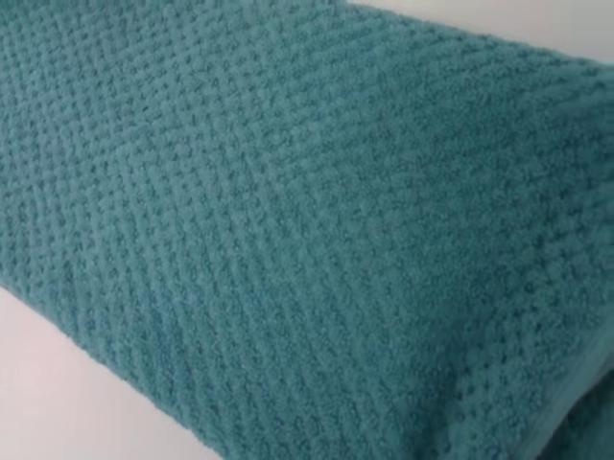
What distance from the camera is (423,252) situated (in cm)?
19.6

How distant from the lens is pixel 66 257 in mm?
249

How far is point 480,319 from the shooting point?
18.7 cm

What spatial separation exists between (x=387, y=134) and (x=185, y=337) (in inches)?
4.10

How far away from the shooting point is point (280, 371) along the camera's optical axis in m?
0.206

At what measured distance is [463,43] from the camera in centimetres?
20.6

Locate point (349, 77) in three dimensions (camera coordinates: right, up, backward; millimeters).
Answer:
(21, 54, -218)

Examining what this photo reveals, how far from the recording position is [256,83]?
232 mm

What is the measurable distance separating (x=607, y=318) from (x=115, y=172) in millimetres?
187

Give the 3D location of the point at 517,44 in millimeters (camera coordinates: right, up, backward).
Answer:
(75, 60, -200)

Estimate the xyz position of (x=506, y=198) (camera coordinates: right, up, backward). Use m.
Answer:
(0.069, 0.009, -0.192)

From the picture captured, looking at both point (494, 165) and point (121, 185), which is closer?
point (494, 165)

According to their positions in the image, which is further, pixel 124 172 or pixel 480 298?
pixel 124 172

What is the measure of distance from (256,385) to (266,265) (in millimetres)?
42

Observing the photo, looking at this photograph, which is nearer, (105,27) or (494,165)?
(494,165)

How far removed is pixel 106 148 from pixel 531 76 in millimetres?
165

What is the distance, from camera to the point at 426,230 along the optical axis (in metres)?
0.197

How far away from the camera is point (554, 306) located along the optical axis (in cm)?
18.0

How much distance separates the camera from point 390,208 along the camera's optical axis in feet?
0.665

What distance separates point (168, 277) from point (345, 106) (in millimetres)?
93
